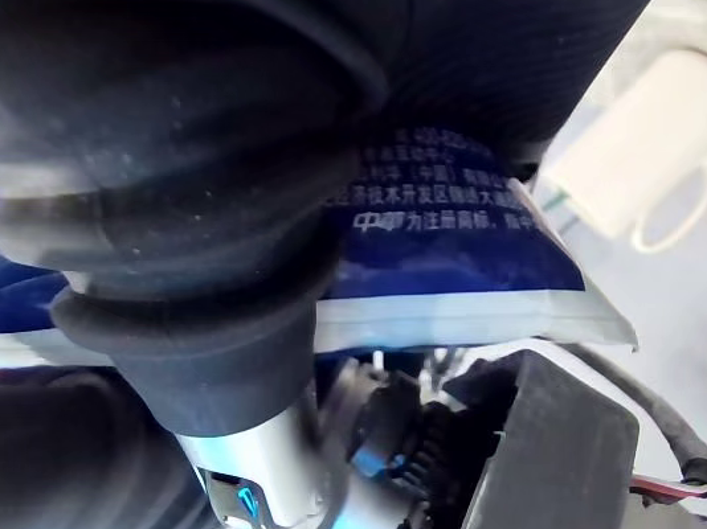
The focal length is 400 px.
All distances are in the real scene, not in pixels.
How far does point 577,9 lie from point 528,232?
53mm

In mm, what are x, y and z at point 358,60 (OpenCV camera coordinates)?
(1, -34, 69)

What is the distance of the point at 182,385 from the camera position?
0.268ft

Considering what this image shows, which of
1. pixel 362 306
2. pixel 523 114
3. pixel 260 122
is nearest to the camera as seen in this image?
pixel 260 122

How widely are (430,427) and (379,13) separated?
120 millimetres

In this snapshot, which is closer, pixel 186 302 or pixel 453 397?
pixel 186 302

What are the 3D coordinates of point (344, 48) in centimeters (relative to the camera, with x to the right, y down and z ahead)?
(-0.1, -3.4, 6.6)

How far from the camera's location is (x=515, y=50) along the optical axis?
102 mm

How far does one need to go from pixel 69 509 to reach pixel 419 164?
0.155 m

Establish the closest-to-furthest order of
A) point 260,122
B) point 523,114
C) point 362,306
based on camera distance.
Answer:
point 260,122, point 362,306, point 523,114

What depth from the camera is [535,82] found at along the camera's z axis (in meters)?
0.107

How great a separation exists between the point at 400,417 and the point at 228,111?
4.44 inches

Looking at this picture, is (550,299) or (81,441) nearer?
(550,299)

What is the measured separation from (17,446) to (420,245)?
0.134 metres

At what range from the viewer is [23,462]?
119 millimetres

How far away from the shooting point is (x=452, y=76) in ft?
0.343

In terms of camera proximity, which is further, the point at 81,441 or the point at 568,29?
the point at 81,441

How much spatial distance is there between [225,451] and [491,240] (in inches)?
3.55

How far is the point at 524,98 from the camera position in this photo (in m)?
0.112

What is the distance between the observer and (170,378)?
0.080 meters

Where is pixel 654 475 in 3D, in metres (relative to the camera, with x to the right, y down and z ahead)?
(0.131, 0.092, 0.161)

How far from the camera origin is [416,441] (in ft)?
0.437

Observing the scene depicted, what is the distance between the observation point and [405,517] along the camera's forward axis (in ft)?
0.435
